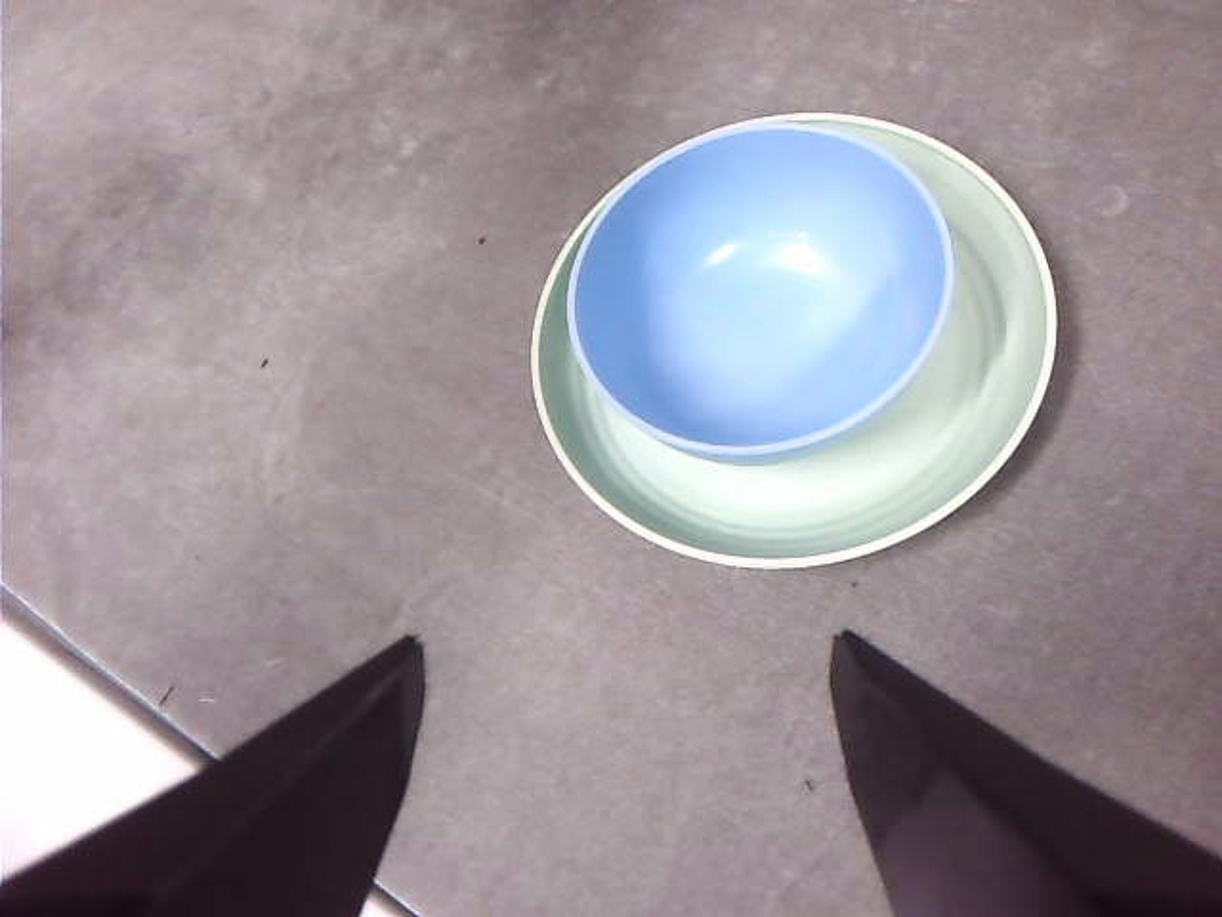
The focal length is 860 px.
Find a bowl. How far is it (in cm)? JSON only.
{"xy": [760, 287], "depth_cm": 37.1}
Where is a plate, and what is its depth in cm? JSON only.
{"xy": [898, 478], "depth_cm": 32.3}
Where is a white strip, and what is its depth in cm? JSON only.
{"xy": [58, 746], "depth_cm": 36.7}
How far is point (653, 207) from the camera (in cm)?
35.8
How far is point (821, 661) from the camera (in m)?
0.309
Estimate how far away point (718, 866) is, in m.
0.292
